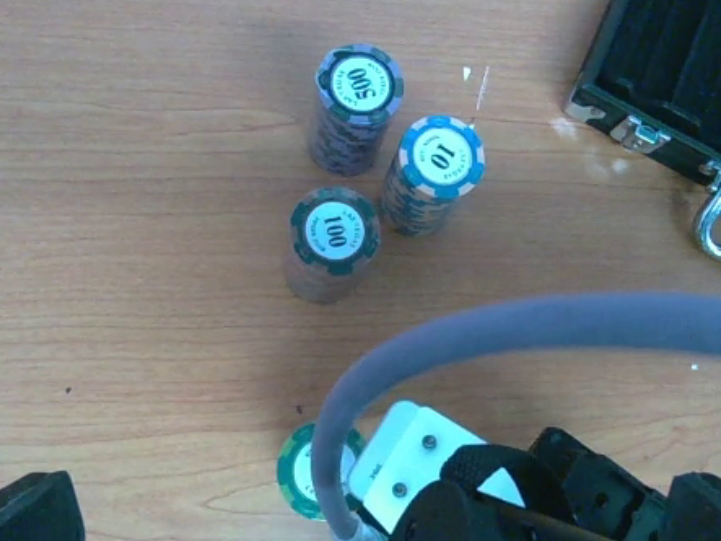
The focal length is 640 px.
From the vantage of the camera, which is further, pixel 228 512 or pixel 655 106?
pixel 655 106

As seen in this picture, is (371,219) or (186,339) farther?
(186,339)

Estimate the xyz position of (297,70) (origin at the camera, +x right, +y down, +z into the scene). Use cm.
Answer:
(-3.6, -11.3, 36.3)

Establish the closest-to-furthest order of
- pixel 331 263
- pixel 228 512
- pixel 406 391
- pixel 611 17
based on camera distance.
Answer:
1. pixel 331 263
2. pixel 228 512
3. pixel 406 391
4. pixel 611 17

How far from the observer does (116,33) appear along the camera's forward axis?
354 millimetres

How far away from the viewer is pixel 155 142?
0.344 meters

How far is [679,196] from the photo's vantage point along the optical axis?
1.244ft

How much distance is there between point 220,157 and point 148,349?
10.9cm

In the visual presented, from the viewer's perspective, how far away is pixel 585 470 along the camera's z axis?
0.774 ft

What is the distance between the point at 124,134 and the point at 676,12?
0.333 metres

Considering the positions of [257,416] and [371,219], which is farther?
[257,416]

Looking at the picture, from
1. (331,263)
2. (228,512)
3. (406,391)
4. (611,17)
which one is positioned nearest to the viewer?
(331,263)

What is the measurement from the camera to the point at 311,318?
0.336m

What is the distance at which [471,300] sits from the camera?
13.76 inches

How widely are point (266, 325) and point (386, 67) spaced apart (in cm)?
14.1

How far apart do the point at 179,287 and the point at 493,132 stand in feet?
0.647

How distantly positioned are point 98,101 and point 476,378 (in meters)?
0.252

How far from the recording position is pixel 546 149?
0.374 meters

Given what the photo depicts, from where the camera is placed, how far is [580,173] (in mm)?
374

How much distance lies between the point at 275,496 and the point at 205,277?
11.7 centimetres

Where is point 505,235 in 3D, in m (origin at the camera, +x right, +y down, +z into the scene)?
(0.082, -0.020, 0.360)

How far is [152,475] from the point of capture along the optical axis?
1.019 ft

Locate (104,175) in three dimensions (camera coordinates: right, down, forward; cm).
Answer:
(-13.5, -5.0, 33.7)
